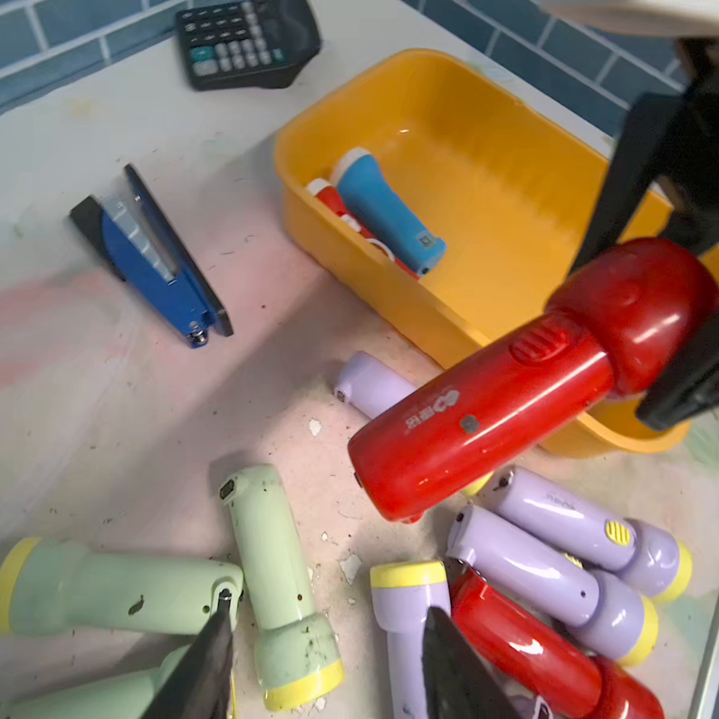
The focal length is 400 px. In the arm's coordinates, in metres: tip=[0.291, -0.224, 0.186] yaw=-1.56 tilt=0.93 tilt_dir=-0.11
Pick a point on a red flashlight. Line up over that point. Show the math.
Red flashlight: at (629, 308)
Going straight down, the gripper lands at: (289, 603)
Error right in the image ≈ 0.088 m
Error up in the image ≈ 0.075 m
Image right, in the arm's axes = (cos(yaw), sin(yaw)) = (cos(-1.56), sin(-1.56)) = (0.011, -1.000)
Image up, in the arm's axes = (-sin(yaw), cos(yaw)) = (1.000, 0.011)
Move = error right × image right + error up × image up = 0.088 × (0.011, -1.000) + 0.075 × (1.000, 0.011) = (0.076, -0.087) m
Target = tip + move = (0.291, -0.224) + (0.076, -0.087) = (0.367, -0.311) m
Length of the move = √(0.076² + (-0.087)²) = 0.116 m
Lined up to begin with (within 0.02 m)? 0.116 ≥ 0.02, so no
